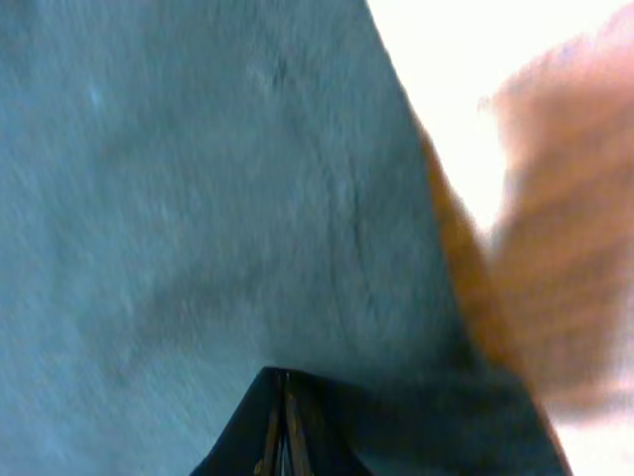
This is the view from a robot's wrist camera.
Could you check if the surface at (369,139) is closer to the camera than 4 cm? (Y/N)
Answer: N
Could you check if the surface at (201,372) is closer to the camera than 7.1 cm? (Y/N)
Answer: N
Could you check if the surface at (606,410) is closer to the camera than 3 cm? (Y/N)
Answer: N
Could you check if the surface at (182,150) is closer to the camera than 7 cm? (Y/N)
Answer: N
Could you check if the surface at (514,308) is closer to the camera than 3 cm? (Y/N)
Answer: N
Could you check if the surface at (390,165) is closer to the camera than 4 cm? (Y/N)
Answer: N
